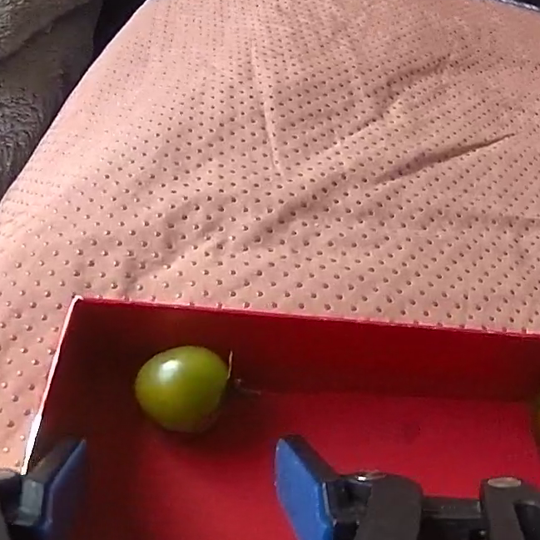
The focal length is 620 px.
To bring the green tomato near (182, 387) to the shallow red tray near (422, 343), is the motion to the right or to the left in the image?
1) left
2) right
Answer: 2)
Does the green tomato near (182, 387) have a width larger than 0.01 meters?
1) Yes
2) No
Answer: 1)
